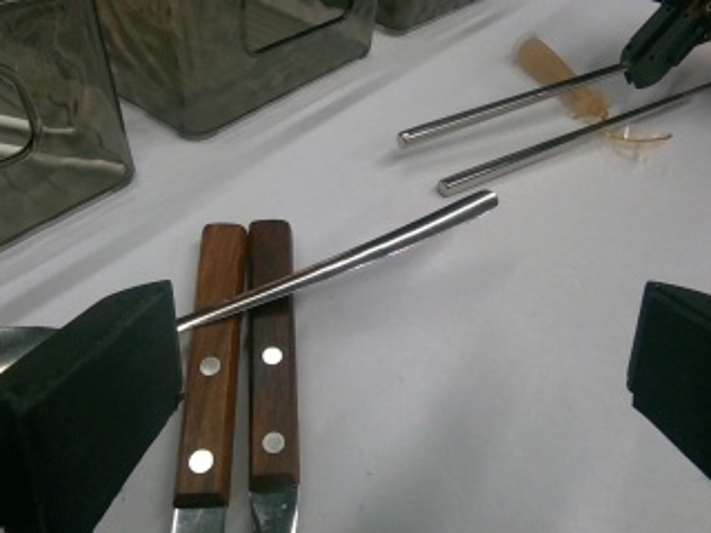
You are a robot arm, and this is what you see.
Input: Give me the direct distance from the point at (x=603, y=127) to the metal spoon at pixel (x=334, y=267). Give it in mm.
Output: That's roughly 210 mm.
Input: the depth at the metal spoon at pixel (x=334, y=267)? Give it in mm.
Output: The camera is 163 mm from the metal spoon at pixel (x=334, y=267).
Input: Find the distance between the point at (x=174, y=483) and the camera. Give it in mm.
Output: Its depth is about 130 mm.
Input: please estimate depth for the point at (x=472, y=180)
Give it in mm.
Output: About 236 mm.
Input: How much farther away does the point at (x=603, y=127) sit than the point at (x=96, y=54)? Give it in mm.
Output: It's 117 mm deeper.
